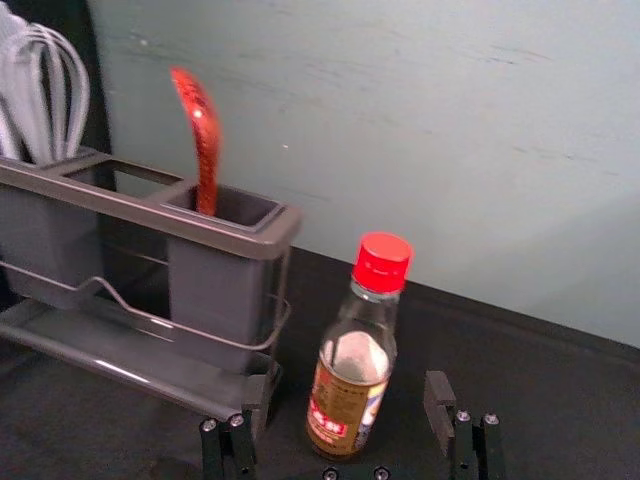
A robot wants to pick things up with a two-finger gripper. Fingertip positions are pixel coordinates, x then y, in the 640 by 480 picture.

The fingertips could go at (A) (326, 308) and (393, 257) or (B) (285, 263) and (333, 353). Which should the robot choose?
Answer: A

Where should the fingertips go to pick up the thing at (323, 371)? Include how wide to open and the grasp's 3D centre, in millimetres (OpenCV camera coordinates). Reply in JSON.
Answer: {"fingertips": [[327, 283], [415, 314]], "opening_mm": 51, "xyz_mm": [29, 32, 222]}

